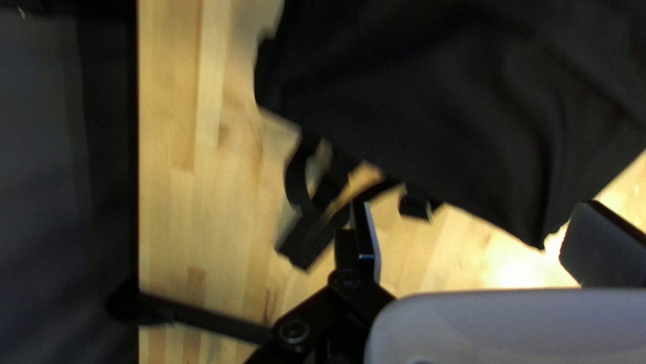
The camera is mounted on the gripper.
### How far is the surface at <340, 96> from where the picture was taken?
319 mm

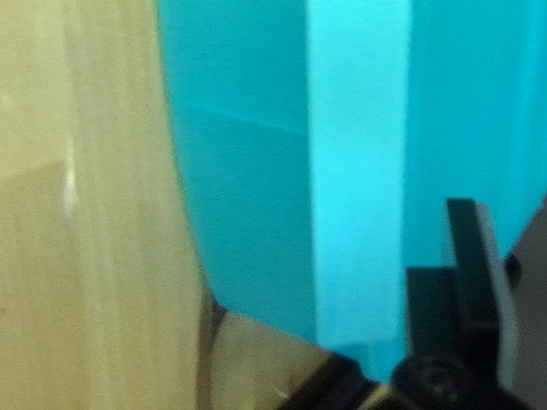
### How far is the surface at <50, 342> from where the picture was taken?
215 mm

